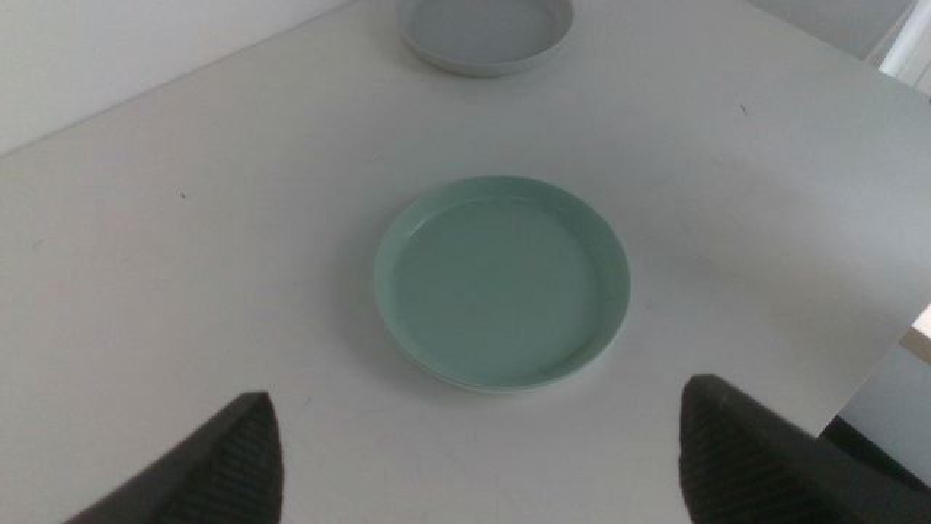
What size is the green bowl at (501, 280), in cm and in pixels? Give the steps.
Actual size ≈ 18.0 cm
Edge pixels: (387, 328), (616, 236)
Apparent size = √((616 - 387)² + (328 - 236)²) = 247 px
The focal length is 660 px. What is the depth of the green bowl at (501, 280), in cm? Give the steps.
Distance = focal length × actual size / apparent size = 660 × 18.0 / 247 = 48.1 cm
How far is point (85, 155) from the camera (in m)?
0.586
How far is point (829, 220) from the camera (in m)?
0.540
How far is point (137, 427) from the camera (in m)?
0.429
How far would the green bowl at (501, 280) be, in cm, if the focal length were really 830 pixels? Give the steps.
Distance = focal length × actual size / apparent size = 830 × 18.0 / 247 = 60.5 cm
